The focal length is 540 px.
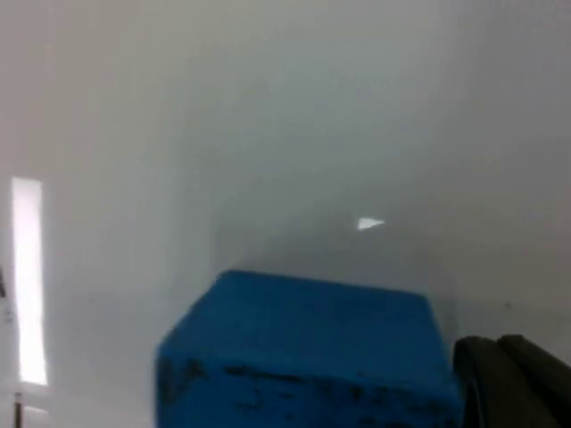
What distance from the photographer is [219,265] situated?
143mm

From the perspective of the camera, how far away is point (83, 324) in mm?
153

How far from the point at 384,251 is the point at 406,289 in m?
0.011

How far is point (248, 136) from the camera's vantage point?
135 mm

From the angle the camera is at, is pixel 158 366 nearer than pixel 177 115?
Yes

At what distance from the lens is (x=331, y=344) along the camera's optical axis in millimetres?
101

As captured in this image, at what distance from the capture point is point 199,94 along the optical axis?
0.135 m

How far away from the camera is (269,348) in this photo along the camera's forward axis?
0.319ft

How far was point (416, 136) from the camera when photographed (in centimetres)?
12.9

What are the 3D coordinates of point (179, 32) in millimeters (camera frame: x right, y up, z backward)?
(-25, 48, -133)

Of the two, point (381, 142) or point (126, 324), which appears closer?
point (381, 142)

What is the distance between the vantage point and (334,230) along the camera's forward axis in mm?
136

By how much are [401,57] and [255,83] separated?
35 mm

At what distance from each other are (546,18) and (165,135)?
92mm

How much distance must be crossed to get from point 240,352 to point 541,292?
0.257 feet

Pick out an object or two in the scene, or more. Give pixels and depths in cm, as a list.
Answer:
- blue cube [309, 352]: 9.6 cm

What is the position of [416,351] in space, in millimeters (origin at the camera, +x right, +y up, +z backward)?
(24, -23, -101)

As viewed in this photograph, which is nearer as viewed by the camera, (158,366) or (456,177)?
(158,366)
